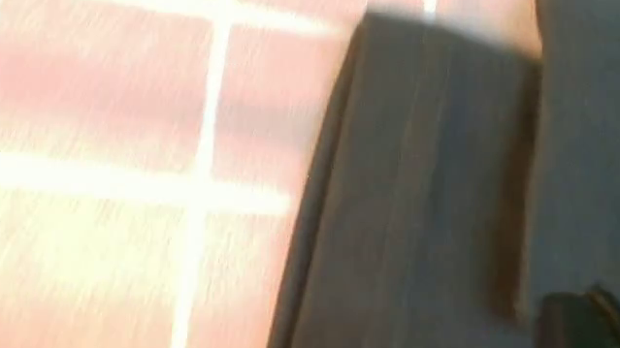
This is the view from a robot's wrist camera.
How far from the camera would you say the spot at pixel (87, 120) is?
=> Somewhere near 6.9 inches.
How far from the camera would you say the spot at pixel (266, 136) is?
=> Somewhere near 7.2 inches.
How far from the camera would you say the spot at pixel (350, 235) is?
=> Somewhere near 7.2 inches.
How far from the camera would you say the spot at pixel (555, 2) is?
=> Somewhere near 7.9 inches.
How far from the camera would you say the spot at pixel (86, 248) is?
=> Somewhere near 6.7 inches.
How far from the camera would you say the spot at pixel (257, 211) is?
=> Somewhere near 7.1 inches.
